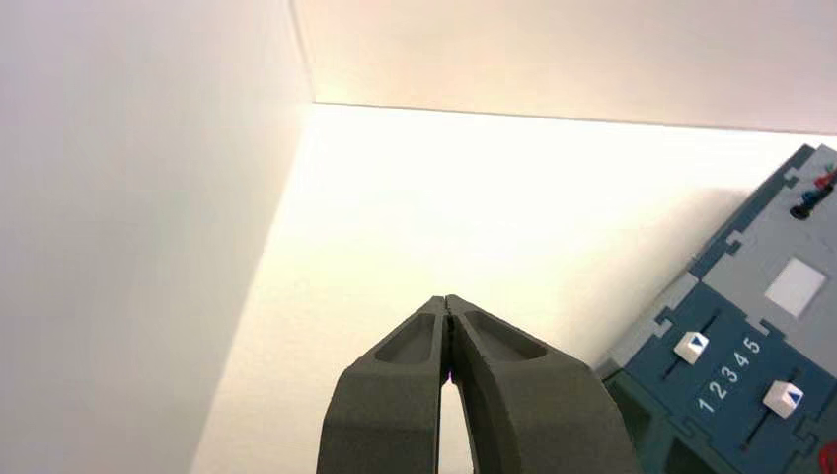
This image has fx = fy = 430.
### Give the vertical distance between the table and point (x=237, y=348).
Its height is 0mm.

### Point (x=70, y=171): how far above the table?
Its height is 216mm.

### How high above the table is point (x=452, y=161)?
It's 0mm up.

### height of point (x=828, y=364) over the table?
Its height is 84mm.

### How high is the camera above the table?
The camera is at 374mm.

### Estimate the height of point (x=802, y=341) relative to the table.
It's 84mm up.

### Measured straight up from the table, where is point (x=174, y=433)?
Its height is 36mm.

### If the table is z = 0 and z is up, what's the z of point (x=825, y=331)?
Its height is 85mm.

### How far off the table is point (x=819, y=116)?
Its height is 27mm.

